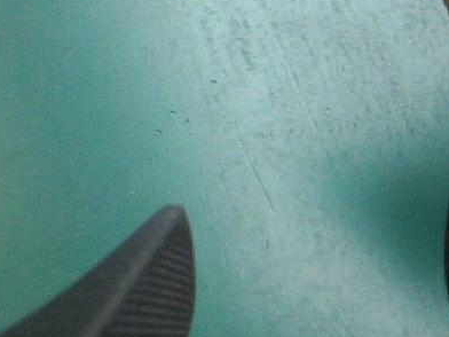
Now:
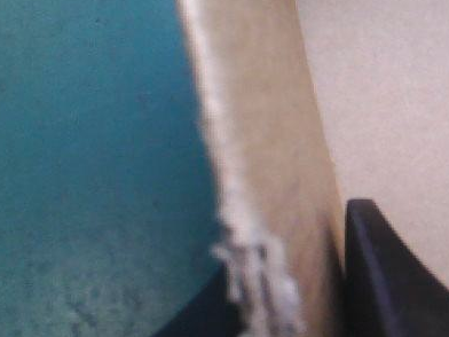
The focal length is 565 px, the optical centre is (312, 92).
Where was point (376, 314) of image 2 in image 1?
on the gripper
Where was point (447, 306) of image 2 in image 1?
on the gripper
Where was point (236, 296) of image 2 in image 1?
on the gripper
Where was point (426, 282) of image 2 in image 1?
on the gripper
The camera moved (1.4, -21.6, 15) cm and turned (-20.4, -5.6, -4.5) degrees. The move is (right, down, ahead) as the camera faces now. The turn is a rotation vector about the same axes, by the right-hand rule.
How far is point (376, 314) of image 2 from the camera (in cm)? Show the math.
In image 1: it moves with the camera, so can't triangulate
Depth by eye ~ 7.7 cm
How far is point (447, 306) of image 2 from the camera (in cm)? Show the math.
In image 1: it moves with the camera, so can't triangulate
Depth by eye ~ 7.7 cm
